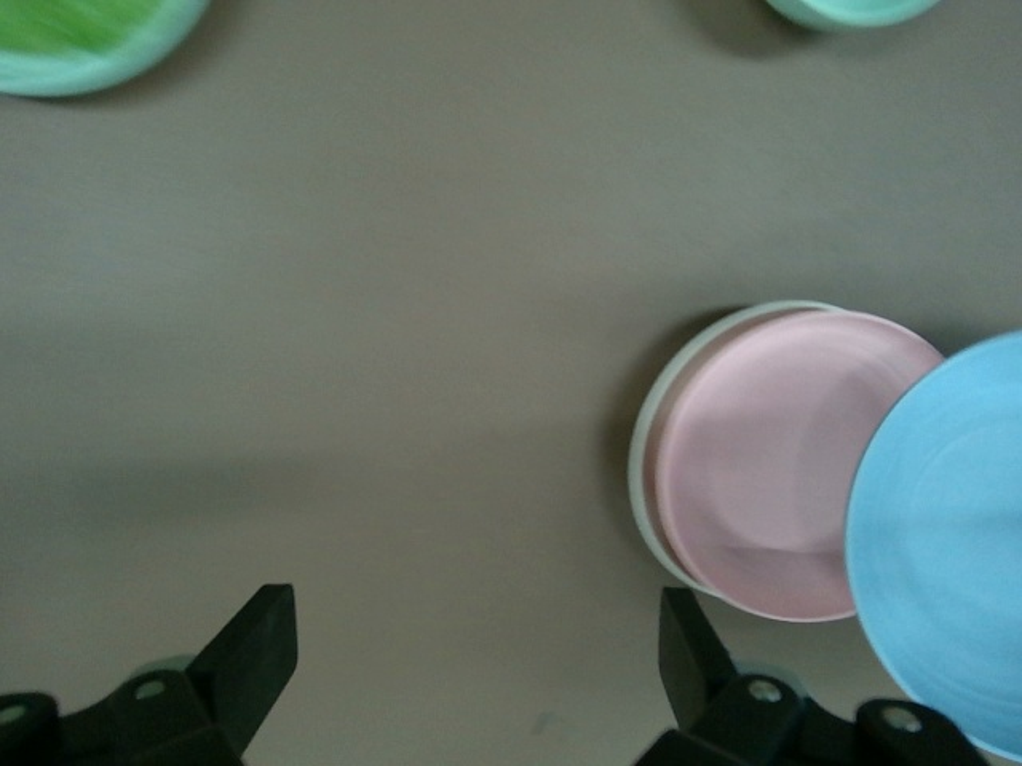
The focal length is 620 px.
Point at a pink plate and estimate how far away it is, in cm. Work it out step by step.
Position in the image: (772, 423)
Edge pixels: (730, 601), (830, 313)
Apparent size = √((830 − 730)² + (601 − 313)²) = 305 px
True size ≈ 17.8 cm
Depth = focal length × true size / apparent size = 620 × 17.8 / 305 = 36.2 cm
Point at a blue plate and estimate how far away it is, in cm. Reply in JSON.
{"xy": [934, 509], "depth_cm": 32.2}
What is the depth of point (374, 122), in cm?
33.5
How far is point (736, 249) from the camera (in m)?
0.378
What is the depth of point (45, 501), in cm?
34.8
